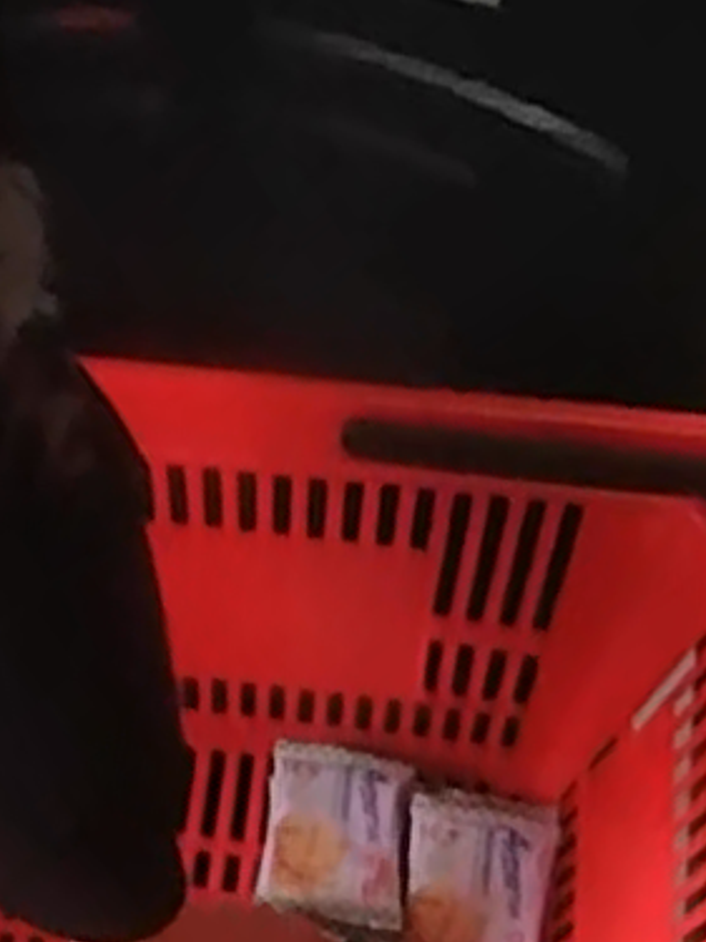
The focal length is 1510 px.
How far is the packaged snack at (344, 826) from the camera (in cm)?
71.8
